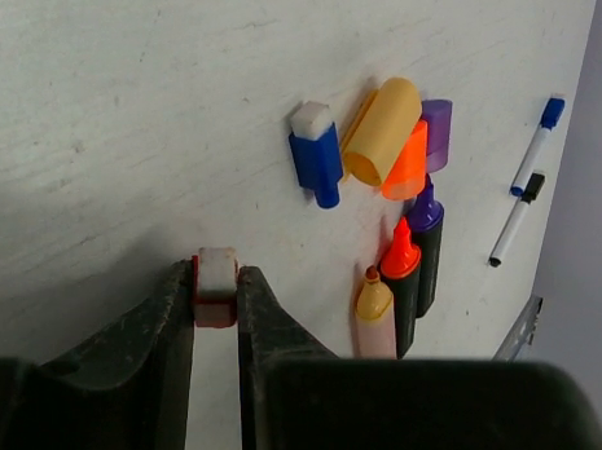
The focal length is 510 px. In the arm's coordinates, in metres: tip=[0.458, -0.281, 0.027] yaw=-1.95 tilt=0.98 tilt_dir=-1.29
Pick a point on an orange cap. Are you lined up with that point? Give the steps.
Orange cap: pixel (403, 256)
Going straight down, the gripper lands at: (195, 267)
Gap right in the image ≈ 0.130 m
Gap up in the image ≈ -0.037 m, ignoring height (the point only appears above the landing spot because of the viewpoint)
Image right, in the arm's axes = (cos(yaw), sin(yaw)) = (cos(-1.95), sin(-1.95)) = (-0.370, -0.929)
Image up, in the arm's axes = (-sin(yaw), cos(yaw)) = (0.929, -0.370)
Move = gap right * image right + gap up * image up = 0.130 * (-0.370, -0.929) + (-0.037) * (0.929, -0.370) = (-0.082, -0.107) m
Target = tip + move = (0.458, -0.281) + (-0.082, -0.107) = (0.376, -0.388) m
Length of the move = sqrt((-0.082)^2 + (-0.107)^2) = 0.135 m
Lined up (within 0.02 m)? 0.135 >= 0.02, so no
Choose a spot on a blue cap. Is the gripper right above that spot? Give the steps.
Blue cap: pixel (554, 107)
Going straight down, the gripper lands at: (195, 267)
Gap right in the image ≈ 0.440 m
Gap up in the image ≈ 0.003 m
Image right, in the arm's axes = (cos(yaw), sin(yaw)) = (cos(-1.95), sin(-1.95)) = (-0.370, -0.929)
Image up, in the arm's axes = (-sin(yaw), cos(yaw)) = (0.929, -0.370)
Move = gap right * image right + gap up * image up = 0.440 * (-0.370, -0.929) + 0.003 * (0.929, -0.370) = (-0.160, -0.410) m
Target = tip + move = (0.458, -0.281) + (-0.160, -0.410) = (0.298, -0.691) m
Length of the move = sqrt((-0.160)^2 + (-0.410)^2) = 0.440 m
Lined up (within 0.02 m)? 0.440 >= 0.02, so no
